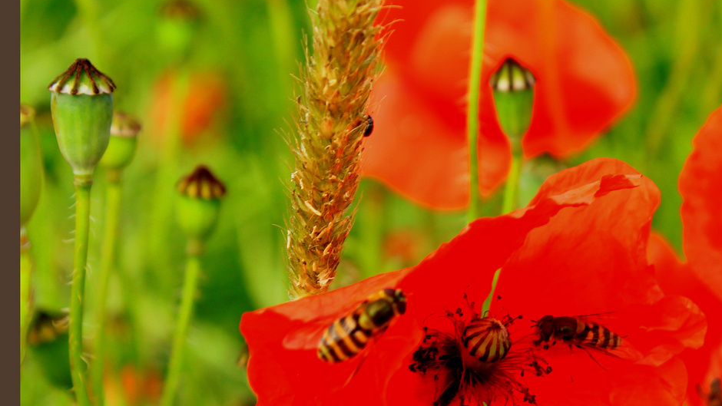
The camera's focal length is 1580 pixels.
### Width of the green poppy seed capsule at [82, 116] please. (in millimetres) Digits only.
8

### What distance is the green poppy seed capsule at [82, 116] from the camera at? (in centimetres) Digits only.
22.6

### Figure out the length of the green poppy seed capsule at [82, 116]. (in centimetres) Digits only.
1.8

